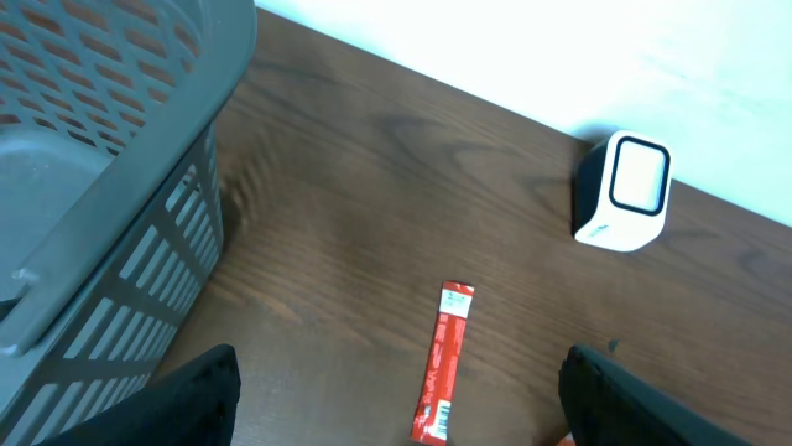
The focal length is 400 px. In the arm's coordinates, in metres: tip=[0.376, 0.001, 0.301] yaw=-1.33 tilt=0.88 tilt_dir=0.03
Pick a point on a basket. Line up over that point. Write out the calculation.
Basket: at (121, 68)
Spot straight below the gripper: (313, 385)
Gap right in the picture ≈ -0.146 m
Gap up in the picture ≈ 0.177 m
Picture right, in the arm's axes = (cos(yaw), sin(yaw)) = (cos(-1.33), sin(-1.33)) = (0.238, -0.971)
Picture up, in the arm's axes = (-sin(yaw), cos(yaw)) = (0.971, 0.238)
Move = gap right × picture right + gap up × picture up = -0.146 × (0.238, -0.971) + 0.177 × (0.971, 0.238) = (0.137, 0.184) m
New position = tip + move = (0.376, 0.001) + (0.137, 0.184) = (0.513, 0.185) m
Length of the move = √(0.137² + 0.184²) = 0.229 m
Lined up already (within 0.02 m)? 0.229 ≥ 0.02, so no
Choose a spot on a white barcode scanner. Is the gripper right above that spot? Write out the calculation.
White barcode scanner: at (623, 177)
Spot straight below the gripper: (313, 385)
Gap right in the picture ≈ 0.318 m
Gap up in the picture ≈ 0.223 m
Picture right, in the arm's axes = (cos(yaw), sin(yaw)) = (cos(-1.33), sin(-1.33)) = (0.238, -0.971)
Picture up, in the arm's axes = (-sin(yaw), cos(yaw)) = (0.971, 0.238)
Move = gap right × picture right + gap up × picture up = 0.318 × (0.238, -0.971) + 0.223 × (0.971, 0.238) = (0.292, -0.256) m
New position = tip + move = (0.376, 0.001) + (0.292, -0.256) = (0.668, -0.255) m
Length of the move = √(0.292² + (-0.256)²) = 0.388 m
Lined up (within 0.02 m)? 0.388 ≥ 0.02, so no
